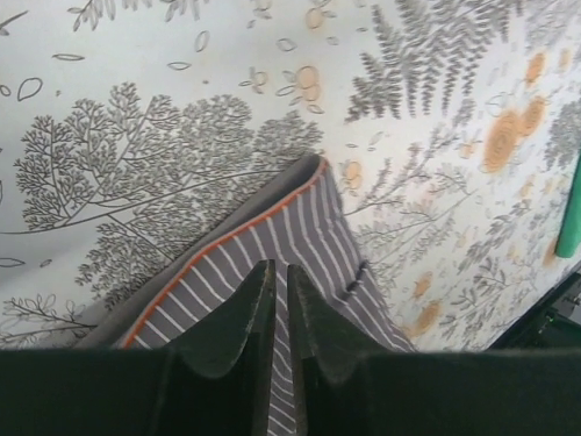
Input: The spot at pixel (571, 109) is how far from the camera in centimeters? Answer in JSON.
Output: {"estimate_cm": 38.6}
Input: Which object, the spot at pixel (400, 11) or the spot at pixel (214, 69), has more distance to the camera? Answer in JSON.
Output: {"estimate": "spot at pixel (400, 11)"}
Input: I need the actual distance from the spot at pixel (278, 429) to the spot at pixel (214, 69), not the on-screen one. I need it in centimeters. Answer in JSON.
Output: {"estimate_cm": 21.0}
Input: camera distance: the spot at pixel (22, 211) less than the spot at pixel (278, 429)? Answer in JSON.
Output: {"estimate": true}
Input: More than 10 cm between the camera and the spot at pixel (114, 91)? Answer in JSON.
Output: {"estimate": true}
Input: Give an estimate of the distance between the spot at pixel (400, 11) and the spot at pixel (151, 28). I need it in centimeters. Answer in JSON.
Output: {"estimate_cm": 12.6}
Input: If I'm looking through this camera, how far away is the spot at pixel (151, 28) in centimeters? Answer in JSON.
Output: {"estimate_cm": 15.0}
